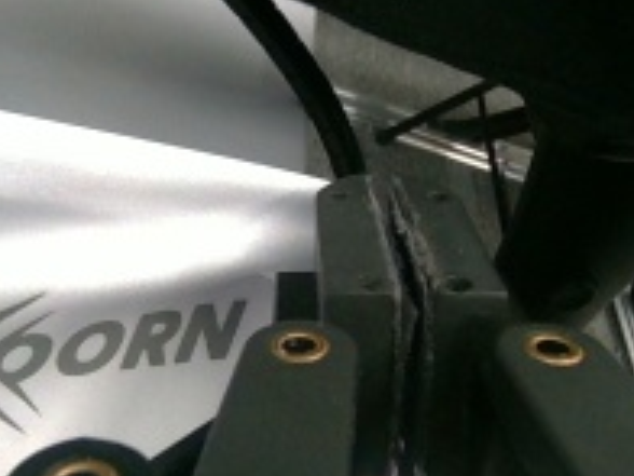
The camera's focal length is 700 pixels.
how far away is point <253, 367> from the camera in this shot
I'd say 2.8 inches.
What distance is point <448, 445> from the camera at?
Its depth is about 3.4 inches.
Could you figure out which of point <625, 412> and point <467, 442> is farther away?
Point <467, 442> lies farther out.
